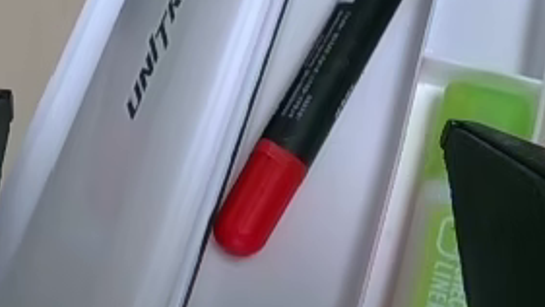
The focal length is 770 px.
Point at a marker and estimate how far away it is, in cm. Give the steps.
Pixel: (278, 166)
Edges: (296, 75), (344, 102)
Apparent size = sqrt((344 - 296)**2 + (102 - 75)**2) = 55 px
Actual size ~ 1.7 cm
Distance = focal length * actual size / apparent size = 770 * 1.7 / 55 = 23.8 cm
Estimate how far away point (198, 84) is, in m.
0.227
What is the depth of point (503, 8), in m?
0.252
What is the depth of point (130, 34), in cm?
18.2
